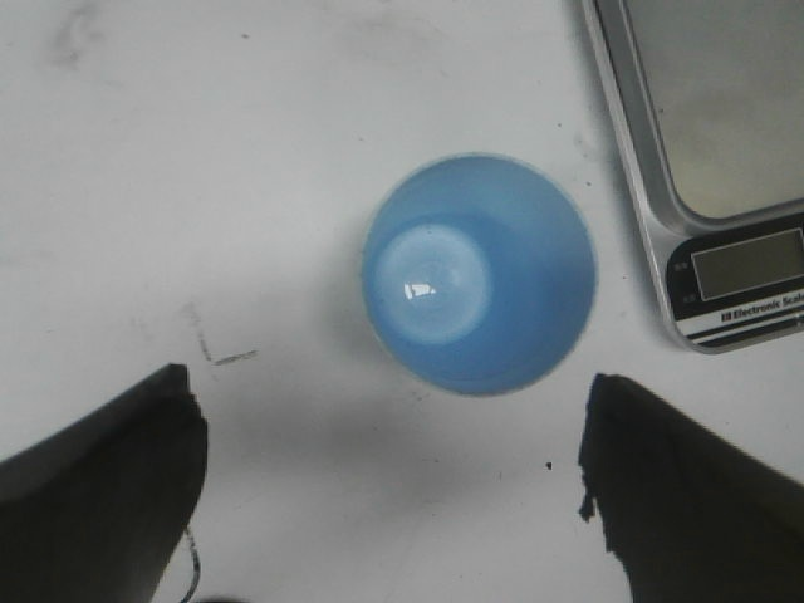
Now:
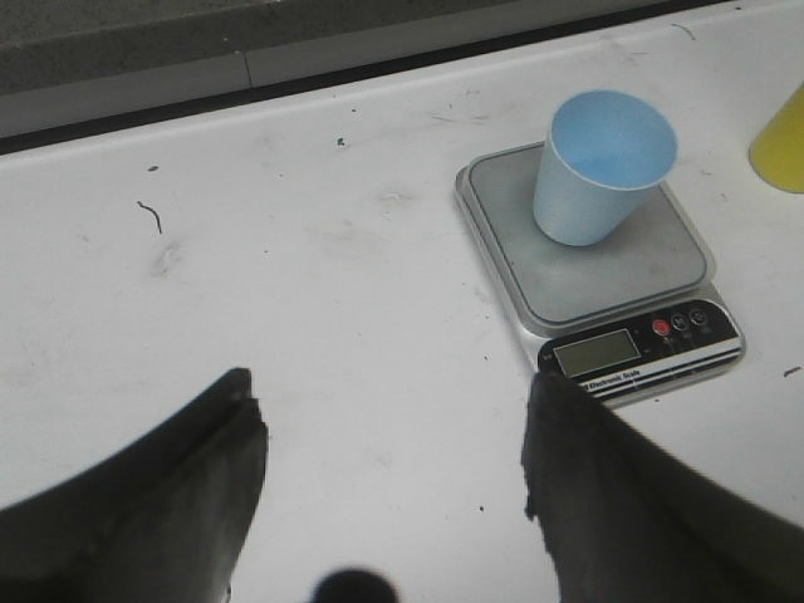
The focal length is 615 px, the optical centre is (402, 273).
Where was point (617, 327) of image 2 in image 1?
[789, 225]
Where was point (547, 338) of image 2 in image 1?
[686, 237]
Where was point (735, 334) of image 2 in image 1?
out of view
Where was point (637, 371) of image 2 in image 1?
[802, 295]
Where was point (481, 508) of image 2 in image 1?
[549, 464]
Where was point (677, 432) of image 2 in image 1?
out of view
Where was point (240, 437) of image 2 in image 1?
on the gripper
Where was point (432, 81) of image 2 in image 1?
out of view
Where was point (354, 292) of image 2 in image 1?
[390, 124]
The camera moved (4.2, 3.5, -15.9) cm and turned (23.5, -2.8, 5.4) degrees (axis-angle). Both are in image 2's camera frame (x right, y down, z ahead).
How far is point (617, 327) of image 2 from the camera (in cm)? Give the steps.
In image 1: (789, 225)
Lens distortion: small
With the camera's turn undone = (789, 225) rotated by (-23.5, 2.8, -5.4) degrees = (856, 446)
Shift in x = 856 - 617 = 239 px
Pixels from centre = 856 - 402 = 454 px
Depth = (focal length * move right - pixels from centre * move ahead) / shift = (615 * 4.2 - 454 * (-15.9)) / 239 = (2583 - (-7218.6)) / 239 = 9801.6 / 239 = 41.0 cm
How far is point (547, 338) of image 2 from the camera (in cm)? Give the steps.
In image 1: (686, 237)
Lens distortion: small
With the camera's turn undone = (686, 237) rotated by (-23.5, 2.8, -5.4) degrees = (748, 469)
Shift in x = 748 - 547 = 201 px
Pixels from centre = 748 - 402 = 346 px
Depth = (focal length * move right - pixels from centre * move ahead) / shift = (615 * 4.2 - 346 * (-15.9)) / 201 = (2583 - (-5501.4)) / 201 = 8084.4 / 201 = 40.2 cm
